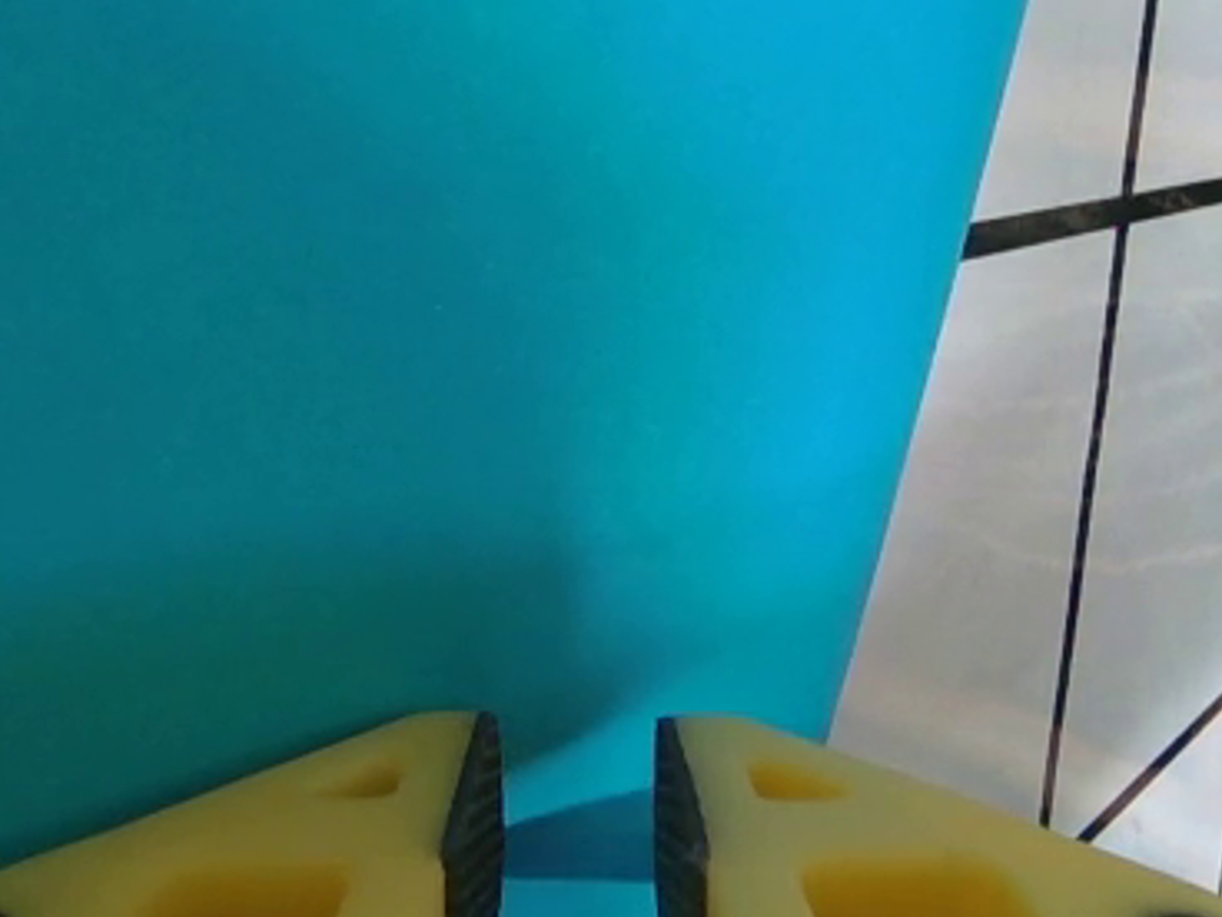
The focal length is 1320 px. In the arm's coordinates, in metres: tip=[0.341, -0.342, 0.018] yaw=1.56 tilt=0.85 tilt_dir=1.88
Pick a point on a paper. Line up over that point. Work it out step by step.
Paper: at (466, 154)
Spot straight below the gripper: (510, 736)
Offset right in the picture ≈ -0.003 m
Offset up in the picture ≈ 0.044 m
Picture right, in the arm's axes = (cos(yaw), sin(yaw)) = (cos(1.56), sin(1.56)) = (0.011, 1.000)
Picture up, in the arm's axes = (-sin(yaw), cos(yaw)) = (-1.000, 0.011)
Move = offset right * picture right + offset up * picture up = -0.003 * (0.011, 1.000) + 0.044 * (-1.000, 0.011) = (-0.044, -0.003) m
New position = tip + move = (0.341, -0.342) + (-0.044, -0.003) = (0.297, -0.345) m
Length of the move = sqrt((-0.044)^2 + (-0.003)^2) = 0.044 m
Lined up before the move (within 0.02 m)? 0.044 >= 0.02, so no
